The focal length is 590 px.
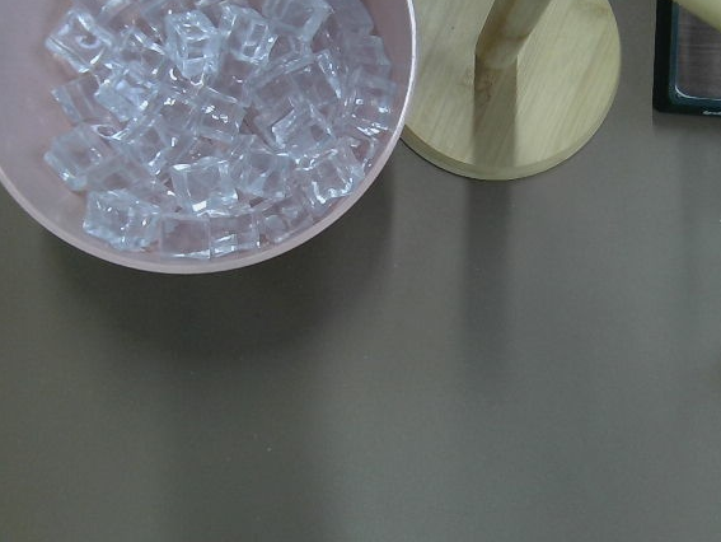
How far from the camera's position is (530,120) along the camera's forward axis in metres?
0.344

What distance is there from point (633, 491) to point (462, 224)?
0.184 metres

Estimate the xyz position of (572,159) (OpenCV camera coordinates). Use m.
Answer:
(0.128, -0.067, 0.353)

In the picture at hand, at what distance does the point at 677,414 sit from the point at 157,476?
11.94 inches

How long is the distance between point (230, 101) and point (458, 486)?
24.9cm

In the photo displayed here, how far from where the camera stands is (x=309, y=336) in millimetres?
345

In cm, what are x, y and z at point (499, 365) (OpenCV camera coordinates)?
(8.1, 5.5, 34.6)

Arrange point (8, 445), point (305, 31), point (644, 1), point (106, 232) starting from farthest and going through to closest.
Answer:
1. point (644, 1)
2. point (8, 445)
3. point (305, 31)
4. point (106, 232)

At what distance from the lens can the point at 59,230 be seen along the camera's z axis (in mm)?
248

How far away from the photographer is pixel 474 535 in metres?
0.340

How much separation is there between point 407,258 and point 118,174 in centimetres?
16.3

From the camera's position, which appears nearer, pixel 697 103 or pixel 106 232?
pixel 106 232

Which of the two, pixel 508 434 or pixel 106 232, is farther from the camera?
pixel 508 434

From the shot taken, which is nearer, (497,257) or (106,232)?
(106,232)

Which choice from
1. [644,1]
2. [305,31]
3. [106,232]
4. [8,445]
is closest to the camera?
[106,232]

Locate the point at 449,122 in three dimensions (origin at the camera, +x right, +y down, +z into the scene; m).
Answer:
(0.052, -0.087, 0.344)

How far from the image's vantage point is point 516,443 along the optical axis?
343 mm

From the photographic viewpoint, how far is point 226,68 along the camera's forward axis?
0.994 ft

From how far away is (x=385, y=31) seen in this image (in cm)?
28.8

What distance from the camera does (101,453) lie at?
338 mm

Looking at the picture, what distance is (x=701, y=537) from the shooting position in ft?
1.119

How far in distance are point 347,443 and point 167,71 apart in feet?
0.740

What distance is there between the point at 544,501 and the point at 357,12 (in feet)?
0.950
